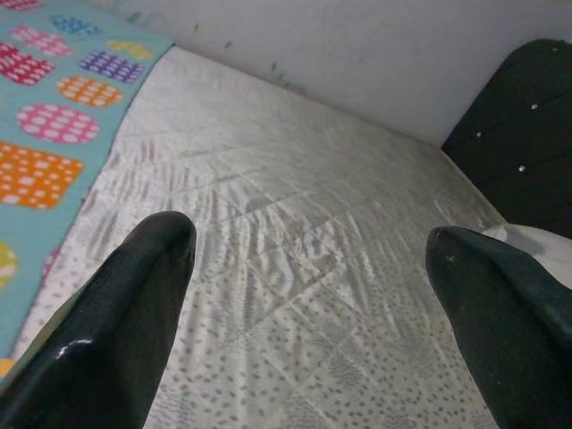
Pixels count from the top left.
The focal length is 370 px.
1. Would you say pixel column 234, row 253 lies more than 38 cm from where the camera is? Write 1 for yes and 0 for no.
1
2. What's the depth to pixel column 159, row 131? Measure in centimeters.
Pixel column 159, row 131 appears at a camera distance of 77.9 cm.
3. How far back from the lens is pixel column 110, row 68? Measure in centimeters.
Seen from the camera, pixel column 110, row 68 lies at a depth of 89.7 cm.
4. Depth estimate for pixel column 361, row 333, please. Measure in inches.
From the viewpoint of this photo, pixel column 361, row 333 is 22.4 in away.
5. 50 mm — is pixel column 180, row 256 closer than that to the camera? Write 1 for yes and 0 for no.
0
